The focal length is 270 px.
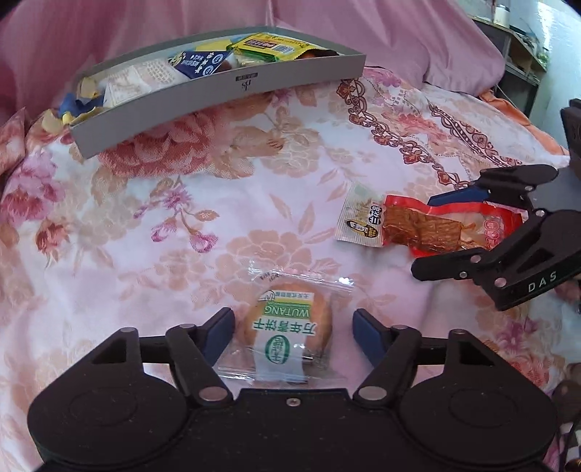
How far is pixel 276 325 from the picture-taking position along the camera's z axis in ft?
0.427

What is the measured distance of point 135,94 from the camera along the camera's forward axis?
0.185 meters

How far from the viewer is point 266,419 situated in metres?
0.052

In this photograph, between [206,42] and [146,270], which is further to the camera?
[206,42]

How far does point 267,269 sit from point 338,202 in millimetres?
90

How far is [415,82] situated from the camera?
46.0 cm

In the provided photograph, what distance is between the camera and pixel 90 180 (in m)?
0.207

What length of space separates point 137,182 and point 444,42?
778 millimetres

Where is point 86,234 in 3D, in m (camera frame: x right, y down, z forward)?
(-0.180, -0.016, 0.186)

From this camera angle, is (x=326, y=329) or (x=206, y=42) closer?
(x=326, y=329)

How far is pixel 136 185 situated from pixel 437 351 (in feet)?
0.867

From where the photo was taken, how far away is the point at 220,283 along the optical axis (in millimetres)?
174

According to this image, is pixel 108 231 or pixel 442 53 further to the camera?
pixel 442 53

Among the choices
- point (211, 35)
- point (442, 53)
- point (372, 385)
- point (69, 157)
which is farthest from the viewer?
point (442, 53)

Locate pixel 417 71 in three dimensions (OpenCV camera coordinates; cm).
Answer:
(27.9, -40.6, 46.7)

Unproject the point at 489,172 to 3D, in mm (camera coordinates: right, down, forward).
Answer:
(180, -73, 194)

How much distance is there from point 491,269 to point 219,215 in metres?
0.197

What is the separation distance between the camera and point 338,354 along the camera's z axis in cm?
14.2

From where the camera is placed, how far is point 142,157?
0.229 metres

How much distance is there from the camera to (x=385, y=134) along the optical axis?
319mm

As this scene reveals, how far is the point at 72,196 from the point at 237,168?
173 millimetres

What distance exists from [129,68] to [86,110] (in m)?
0.078

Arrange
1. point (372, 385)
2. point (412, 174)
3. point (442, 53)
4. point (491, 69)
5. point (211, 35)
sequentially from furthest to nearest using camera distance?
point (442, 53)
point (491, 69)
point (211, 35)
point (412, 174)
point (372, 385)
